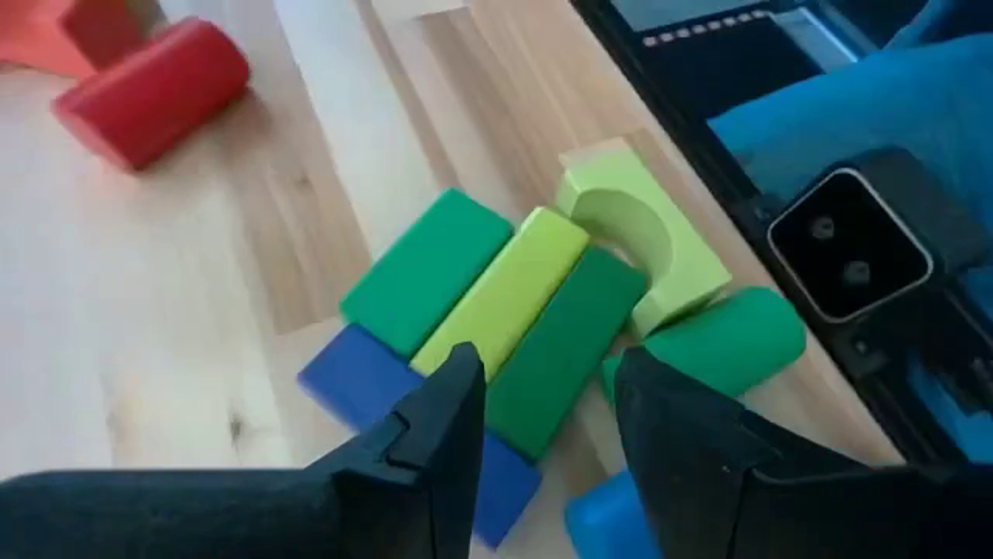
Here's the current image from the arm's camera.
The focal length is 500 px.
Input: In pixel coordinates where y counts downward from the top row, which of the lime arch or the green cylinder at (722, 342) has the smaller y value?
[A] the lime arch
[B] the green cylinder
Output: A
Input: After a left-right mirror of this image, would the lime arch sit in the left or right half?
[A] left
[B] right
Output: A
